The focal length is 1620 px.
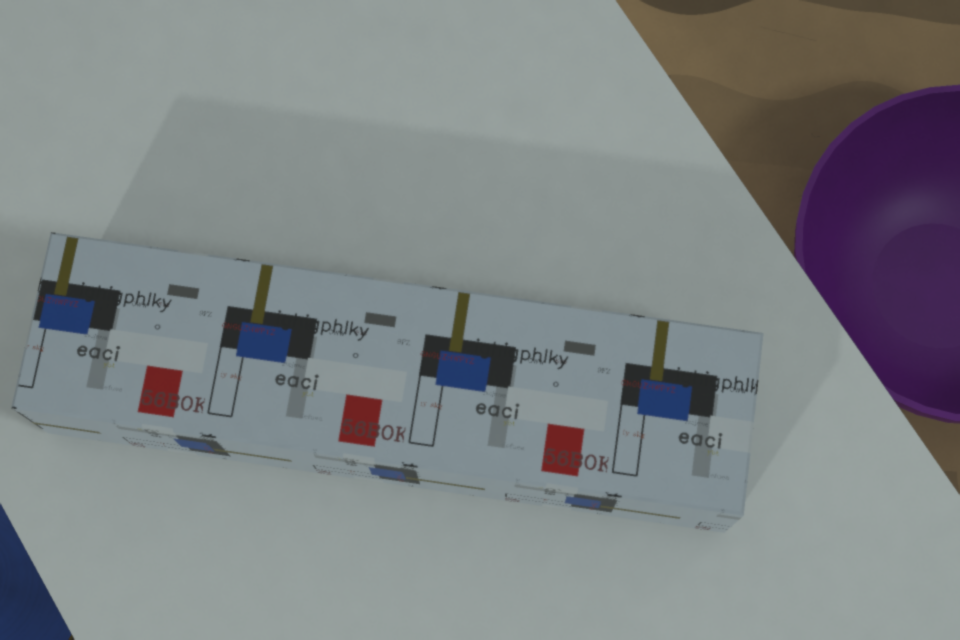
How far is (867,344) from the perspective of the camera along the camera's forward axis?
74.6 centimetres

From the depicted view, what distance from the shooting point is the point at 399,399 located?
41.2cm

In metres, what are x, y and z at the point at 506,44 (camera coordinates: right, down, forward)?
(0.008, -0.081, 0.476)

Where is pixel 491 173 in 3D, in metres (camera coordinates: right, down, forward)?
(0.003, -0.042, 0.466)

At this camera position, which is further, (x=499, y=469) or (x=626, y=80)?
(x=626, y=80)

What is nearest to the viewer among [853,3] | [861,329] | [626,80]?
[626,80]

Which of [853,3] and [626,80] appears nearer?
[626,80]

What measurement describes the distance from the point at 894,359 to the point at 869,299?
0.101 ft

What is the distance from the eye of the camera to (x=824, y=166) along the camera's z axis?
2.354 feet

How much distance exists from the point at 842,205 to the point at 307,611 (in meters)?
0.41

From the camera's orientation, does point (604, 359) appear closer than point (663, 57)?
Yes

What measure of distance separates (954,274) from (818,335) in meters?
0.33

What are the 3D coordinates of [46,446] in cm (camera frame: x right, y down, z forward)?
(-12.0, 3.5, 44.7)

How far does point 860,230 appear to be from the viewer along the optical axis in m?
0.76

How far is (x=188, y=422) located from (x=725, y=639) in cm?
15.3

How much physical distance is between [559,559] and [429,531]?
36mm

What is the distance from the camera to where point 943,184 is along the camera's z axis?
2.507ft

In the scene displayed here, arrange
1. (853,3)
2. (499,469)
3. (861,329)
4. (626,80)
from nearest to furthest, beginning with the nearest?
(499,469), (626,80), (861,329), (853,3)

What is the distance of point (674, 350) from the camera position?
415 mm

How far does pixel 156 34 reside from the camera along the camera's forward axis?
47.8 centimetres

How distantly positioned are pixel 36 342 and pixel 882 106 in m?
0.43

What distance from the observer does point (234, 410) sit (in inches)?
16.22

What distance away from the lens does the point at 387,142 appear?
1.538ft
